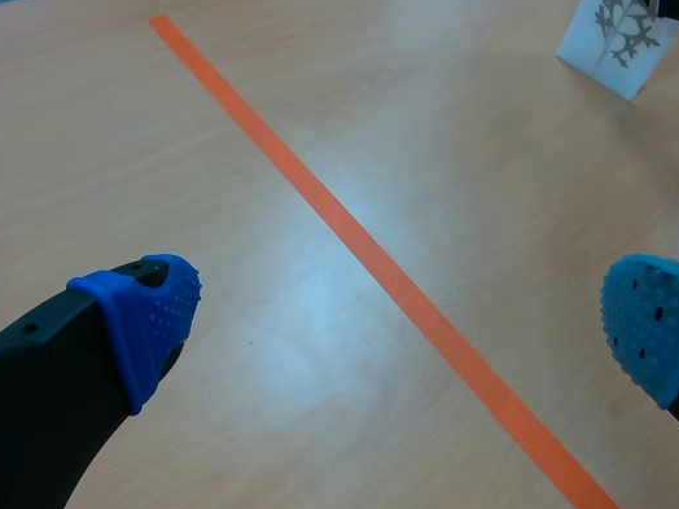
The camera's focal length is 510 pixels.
How far is point [75, 358] from me, looking through this camera in centimeters? Answer: Approx. 7.9 centimetres.
depth from camera for point [395, 270]
In centimeters, please. Answer: Approx. 35.0 centimetres.
Give me the range from the camera to point [123, 387]. In centimeters, please. Answer: Approx. 9.2 centimetres.
Give the depth of point [332, 5] relative to the camera. In centimeters, please. Answer: Approx. 53.9 centimetres.
